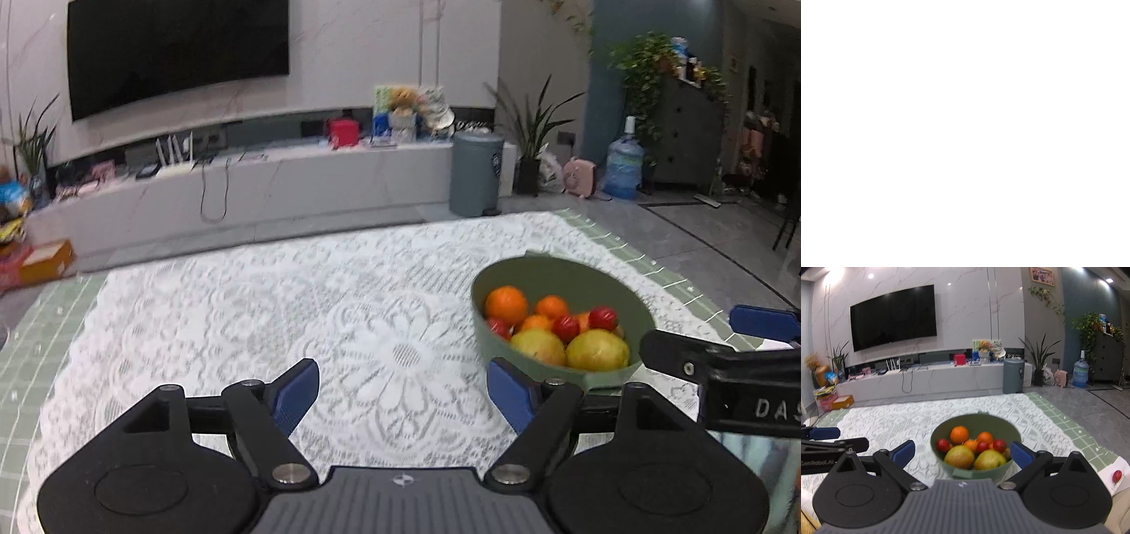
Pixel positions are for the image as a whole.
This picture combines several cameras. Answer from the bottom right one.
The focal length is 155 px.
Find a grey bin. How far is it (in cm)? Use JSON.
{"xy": [1013, 376], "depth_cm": 164.9}
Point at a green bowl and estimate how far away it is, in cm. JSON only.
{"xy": [1004, 429], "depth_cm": 37.7}
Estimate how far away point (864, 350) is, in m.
1.791
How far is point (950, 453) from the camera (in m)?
0.320
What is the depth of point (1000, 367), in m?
1.833
